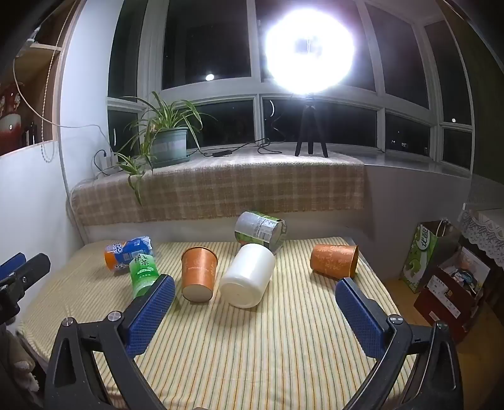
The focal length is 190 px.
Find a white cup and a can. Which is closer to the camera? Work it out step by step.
White cup: pixel (242, 286), depth ≈ 27.1 cm
Can: pixel (119, 254), depth ≈ 35.8 cm
Compare the depths: 27.1 < 35.8
Answer: white cup
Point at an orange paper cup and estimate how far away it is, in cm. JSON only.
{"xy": [198, 259], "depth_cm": 32.7}
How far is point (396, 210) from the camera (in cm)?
49.6
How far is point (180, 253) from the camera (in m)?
0.455
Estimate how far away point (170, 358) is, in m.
0.202
